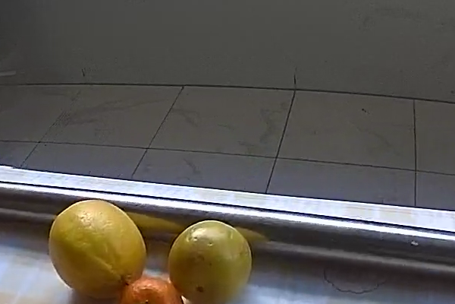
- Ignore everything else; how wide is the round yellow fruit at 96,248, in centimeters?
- 5.2 centimeters
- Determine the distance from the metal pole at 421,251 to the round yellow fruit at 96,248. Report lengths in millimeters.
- 182 millimeters
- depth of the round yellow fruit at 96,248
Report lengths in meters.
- 0.310 meters
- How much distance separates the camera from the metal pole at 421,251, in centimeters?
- 29.2 centimeters
